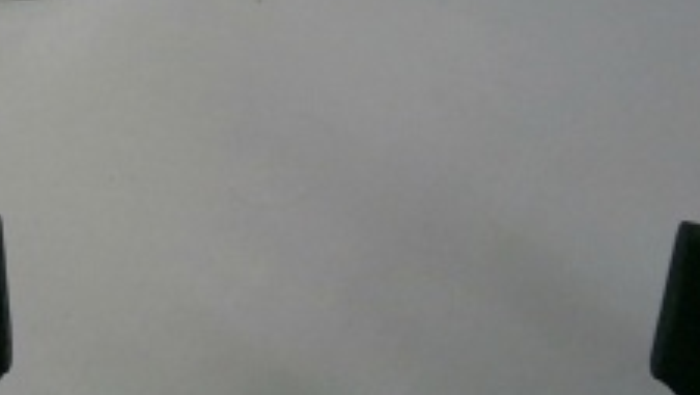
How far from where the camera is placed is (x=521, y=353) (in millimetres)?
173

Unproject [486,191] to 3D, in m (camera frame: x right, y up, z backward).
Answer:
(0.039, 0.002, -0.203)

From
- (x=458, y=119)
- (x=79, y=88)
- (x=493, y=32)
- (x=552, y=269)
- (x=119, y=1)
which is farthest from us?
(x=119, y=1)

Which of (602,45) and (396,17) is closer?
(602,45)

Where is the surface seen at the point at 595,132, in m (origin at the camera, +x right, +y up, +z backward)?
(0.071, 0.019, -0.210)

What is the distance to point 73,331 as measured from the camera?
0.196 meters

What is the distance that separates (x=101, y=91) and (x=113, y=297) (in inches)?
3.85

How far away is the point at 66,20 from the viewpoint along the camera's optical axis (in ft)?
0.969

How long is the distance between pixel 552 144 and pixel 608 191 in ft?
0.072

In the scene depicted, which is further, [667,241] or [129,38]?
[129,38]

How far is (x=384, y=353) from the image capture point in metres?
0.178

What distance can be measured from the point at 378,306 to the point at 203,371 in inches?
2.00

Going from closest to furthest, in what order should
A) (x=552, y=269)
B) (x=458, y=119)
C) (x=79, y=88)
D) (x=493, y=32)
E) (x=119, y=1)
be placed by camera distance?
(x=552, y=269) → (x=458, y=119) → (x=493, y=32) → (x=79, y=88) → (x=119, y=1)

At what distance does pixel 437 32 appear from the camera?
0.248 meters

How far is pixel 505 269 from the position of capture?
0.188 metres

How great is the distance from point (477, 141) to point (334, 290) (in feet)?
0.216

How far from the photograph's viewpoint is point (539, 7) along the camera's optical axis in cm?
24.6

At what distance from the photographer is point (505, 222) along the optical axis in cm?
19.6

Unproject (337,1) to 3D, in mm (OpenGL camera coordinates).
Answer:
(-6, 78, -268)

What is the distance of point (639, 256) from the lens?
18.4 centimetres

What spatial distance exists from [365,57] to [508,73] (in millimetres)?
50

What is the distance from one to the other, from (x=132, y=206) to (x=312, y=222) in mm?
64

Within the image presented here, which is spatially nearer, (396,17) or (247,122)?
(247,122)
